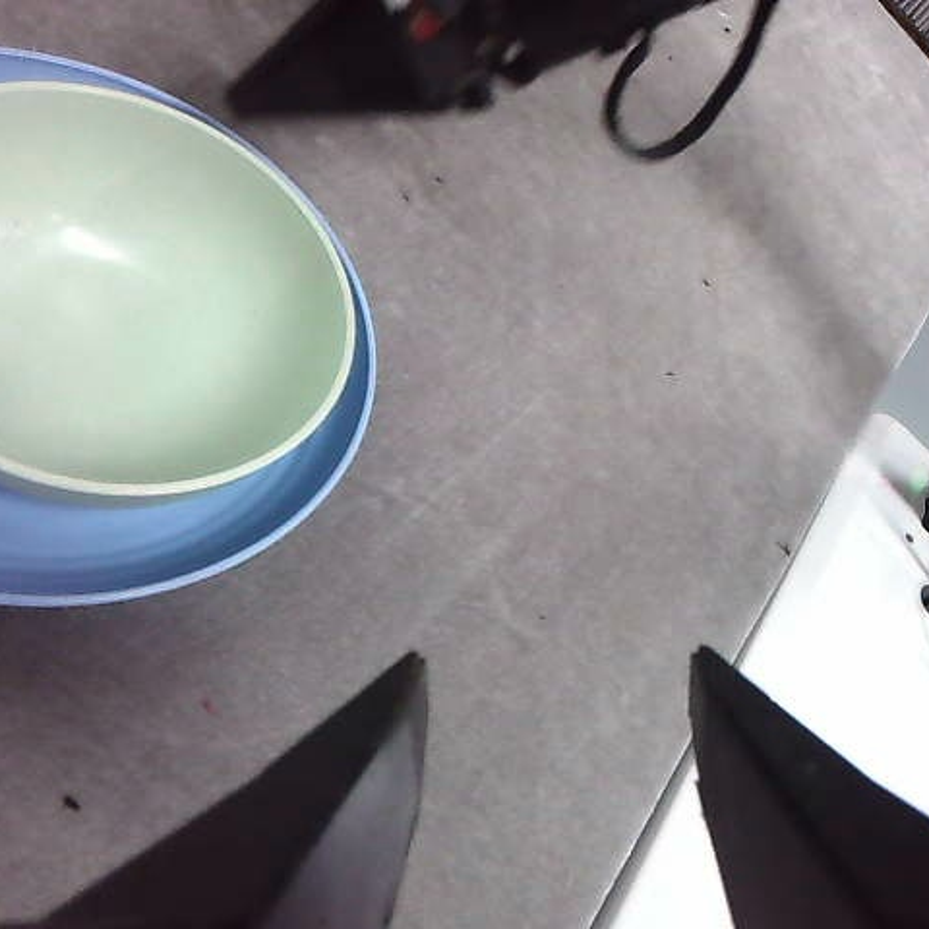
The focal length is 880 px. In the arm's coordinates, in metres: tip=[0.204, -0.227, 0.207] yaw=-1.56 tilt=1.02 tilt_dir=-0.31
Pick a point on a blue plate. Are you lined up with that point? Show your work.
Blue plate: at (2, 546)
Where the gripper would land if lowered vertically: (276, 878)
Offset right in the picture ≈ -0.092 m
Offset up in the picture ≈ 0.068 m
Picture right, in the arm's axes = (cos(yaw), sin(yaw)) = (cos(-1.56), sin(-1.56)) = (0.011, -1.000)
Picture up, in the arm's axes = (-sin(yaw), cos(yaw)) = (1.000, 0.011)
Move = offset right * picture right + offset up * picture up = -0.092 * (0.011, -1.000) + 0.068 * (1.000, 0.011) = (0.067, 0.093) m
Goal = tip + move = (0.204, -0.227) + (0.067, 0.093) = (0.271, -0.134) m
Distance to move = sqrt(0.067^2 + 0.093^2) = 0.115 m
Lined up (within 0.02 m)? 0.115 >= 0.02, so no
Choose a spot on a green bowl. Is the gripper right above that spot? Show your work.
Green bowl: at (142, 324)
Where the gripper would land if lowered vertically: (276, 878)
Offset right in the picture ≈ -0.080 m
Offset up in the picture ≈ 0.164 m
Picture right, in the arm's axes = (cos(yaw), sin(yaw)) = (cos(-1.56), sin(-1.56)) = (0.011, -1.000)
Picture up, in the arm's axes = (-sin(yaw), cos(yaw)) = (1.000, 0.011)
Move = offset right * picture right + offset up * picture up = -0.080 * (0.011, -1.000) + 0.164 * (1.000, 0.011) = (0.163, 0.082) m
Goal = tip + move = (0.204, -0.227) + (0.163, 0.082) = (0.367, -0.145) m
Distance to move = sqrt(0.163^2 + 0.082^2) = 0.182 m
Lined up (within 0.02 m)? 0.182 >= 0.02, so no
